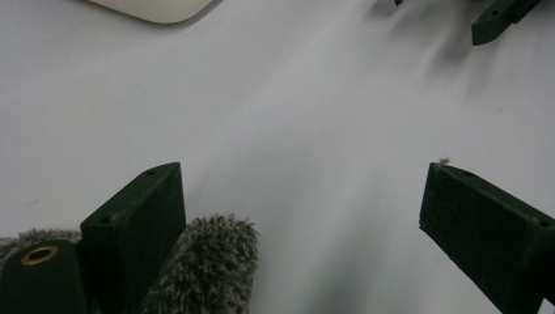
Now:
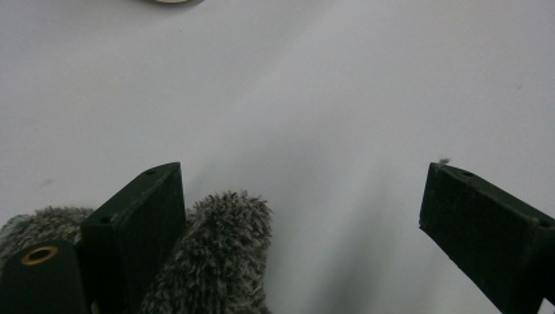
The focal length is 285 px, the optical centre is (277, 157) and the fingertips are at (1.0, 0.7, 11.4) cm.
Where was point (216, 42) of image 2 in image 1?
[209, 62]
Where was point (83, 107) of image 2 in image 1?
[73, 126]
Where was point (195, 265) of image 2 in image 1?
[179, 290]
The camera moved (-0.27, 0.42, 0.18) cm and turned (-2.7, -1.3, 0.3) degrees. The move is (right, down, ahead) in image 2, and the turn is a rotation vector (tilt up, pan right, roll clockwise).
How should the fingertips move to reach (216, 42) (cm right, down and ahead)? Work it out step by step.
Match in image 1: (209, 62)
Lens distortion: small
With the camera's turn undone = (209, 62) rotated by (2.7, 1.3, -0.3) degrees = (214, 48)
Parallax in y = 48 - 42 = 6 px, too small to triangulate
Depth by eye: about 19.9 cm
Right of the camera = (x - centre x) * depth / focal length = (216 - 277) * 19.9 / 285 = -4.3 cm
Down from the camera = (y - centre y) * depth / focal length = (42 - 157) * 19.9 / 285 = -8.0 cm
From the fingertips = (right, down, depth) - fingertips = (-4.3, -8.0, 19.9) - (1.0, 0.7, 11.4) = (-5.3, -8.7, 8.5) cm
Would closing now pinch that exact spot? no
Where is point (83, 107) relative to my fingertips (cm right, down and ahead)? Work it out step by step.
Match in image 1: (73, 126)
Lens distortion: small
With the camera's turn undone = (73, 126) rotated by (2.7, 1.3, -0.3) degrees = (81, 114)
Parallax in y = 114 - 107 = 7 px, too small to triangulate
Depth by eye: about 16.9 cm
Right of the camera: about -11.7 cm
Down from the camera: about -3.0 cm
From the fingertips = (right, down, depth) - fingertips = (-11.7, -3.0, 16.9) - (1.0, 0.7, 11.4) = (-12.7, -3.7, 5.5) cm
Would closing now pinch that exact spot? no
